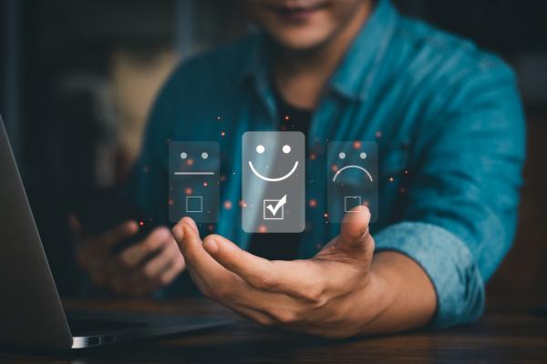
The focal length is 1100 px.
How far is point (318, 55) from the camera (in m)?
1.16
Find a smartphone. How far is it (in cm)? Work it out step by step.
Pixel: (110, 216)
Endpoints: (74, 199), (149, 232)
Span in pixels = sqrt((149 - 74)**2 + (232 - 199)**2) = 82 px
Physical span ~ 8.2 cm
Depth = focal length * physical span / span in pixels = 1100 * 8.2 / 82 = 110.0 cm
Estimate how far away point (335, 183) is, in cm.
68.6
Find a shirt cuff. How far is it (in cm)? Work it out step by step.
Pixel: (440, 268)
Endpoints: (401, 223), (479, 316)
Span in pixels = sqrt((479 - 401)**2 + (316 - 223)**2) = 121 px
Physical span ~ 8.9 cm
Depth = focal length * physical span / span in pixels = 1100 * 8.9 / 121 = 80.9 cm
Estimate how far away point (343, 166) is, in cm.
68.8
